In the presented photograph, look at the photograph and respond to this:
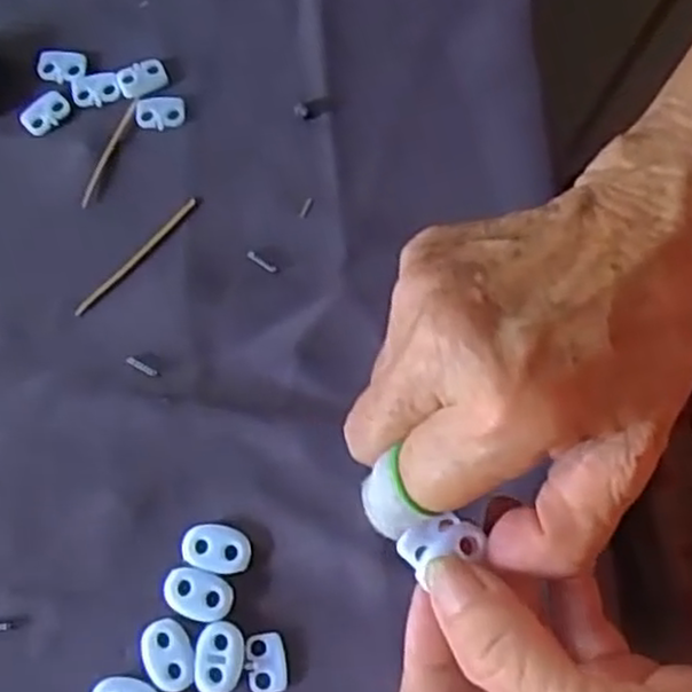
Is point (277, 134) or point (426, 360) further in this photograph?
point (277, 134)

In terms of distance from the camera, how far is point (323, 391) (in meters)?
0.287

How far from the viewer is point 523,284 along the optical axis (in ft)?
0.672

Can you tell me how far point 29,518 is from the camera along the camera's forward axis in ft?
0.918

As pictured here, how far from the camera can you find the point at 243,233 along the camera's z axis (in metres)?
0.308

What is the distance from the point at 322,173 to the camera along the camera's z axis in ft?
1.034

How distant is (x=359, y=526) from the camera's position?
10.87 inches

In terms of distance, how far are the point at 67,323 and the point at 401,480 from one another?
5.82 inches

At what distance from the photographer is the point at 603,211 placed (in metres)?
0.217

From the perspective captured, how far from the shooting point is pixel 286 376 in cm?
29.0

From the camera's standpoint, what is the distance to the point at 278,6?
0.330 metres

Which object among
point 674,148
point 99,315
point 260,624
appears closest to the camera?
point 674,148

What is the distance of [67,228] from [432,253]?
0.152 metres

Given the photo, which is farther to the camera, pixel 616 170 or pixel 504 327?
pixel 616 170

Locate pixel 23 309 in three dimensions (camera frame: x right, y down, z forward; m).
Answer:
(-0.117, -0.013, 0.300)

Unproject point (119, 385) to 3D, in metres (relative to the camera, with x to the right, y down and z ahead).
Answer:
(-0.080, 0.014, 0.291)

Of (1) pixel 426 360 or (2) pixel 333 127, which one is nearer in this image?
(1) pixel 426 360

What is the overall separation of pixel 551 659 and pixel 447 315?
0.085 meters

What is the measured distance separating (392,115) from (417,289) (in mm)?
132

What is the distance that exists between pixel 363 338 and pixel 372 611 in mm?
92

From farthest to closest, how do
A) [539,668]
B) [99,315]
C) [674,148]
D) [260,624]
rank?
[99,315], [260,624], [674,148], [539,668]

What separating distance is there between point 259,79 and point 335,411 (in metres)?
0.133

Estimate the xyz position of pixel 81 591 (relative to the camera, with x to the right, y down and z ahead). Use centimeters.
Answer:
(-8.8, 8.2, 27.5)
